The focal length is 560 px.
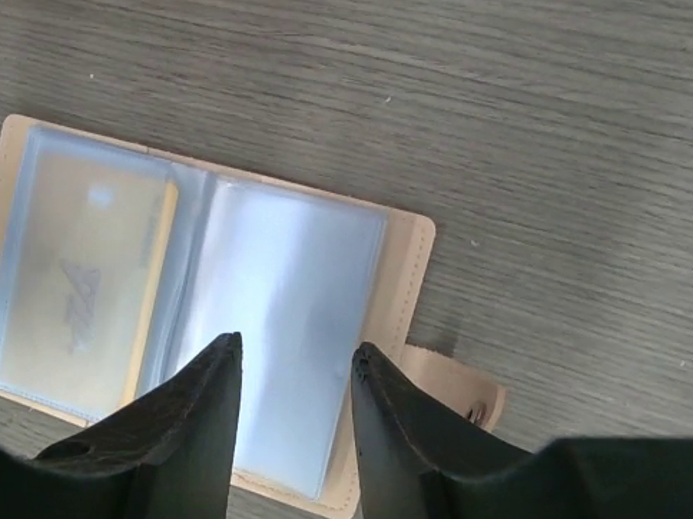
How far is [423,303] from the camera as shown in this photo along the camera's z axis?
18.0 centimetres

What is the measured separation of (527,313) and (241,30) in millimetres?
131

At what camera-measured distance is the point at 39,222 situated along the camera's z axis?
0.645 ft

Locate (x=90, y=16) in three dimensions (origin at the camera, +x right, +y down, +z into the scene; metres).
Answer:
(-0.091, -0.087, 0.196)

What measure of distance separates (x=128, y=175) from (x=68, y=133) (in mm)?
31

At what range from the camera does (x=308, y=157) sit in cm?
18.5

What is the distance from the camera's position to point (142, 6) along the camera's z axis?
193 mm

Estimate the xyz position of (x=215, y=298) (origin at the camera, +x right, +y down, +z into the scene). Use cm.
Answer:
(-4.3, 1.3, 18.2)

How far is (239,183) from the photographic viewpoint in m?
0.186

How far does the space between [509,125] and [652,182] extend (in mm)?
44

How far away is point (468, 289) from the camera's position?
17.8 cm

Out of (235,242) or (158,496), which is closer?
(158,496)

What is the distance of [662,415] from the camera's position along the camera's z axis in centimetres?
17.0

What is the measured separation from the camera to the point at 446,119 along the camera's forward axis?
0.179 metres

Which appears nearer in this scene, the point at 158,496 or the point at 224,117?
the point at 158,496

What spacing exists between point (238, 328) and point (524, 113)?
0.365ft

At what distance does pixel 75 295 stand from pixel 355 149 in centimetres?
11.0

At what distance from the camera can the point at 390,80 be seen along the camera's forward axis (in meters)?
0.181

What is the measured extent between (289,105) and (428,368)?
9.6 cm

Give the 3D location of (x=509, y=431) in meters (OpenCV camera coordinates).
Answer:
(0.051, 0.054, 0.176)

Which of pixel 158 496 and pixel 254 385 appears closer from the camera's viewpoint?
pixel 158 496
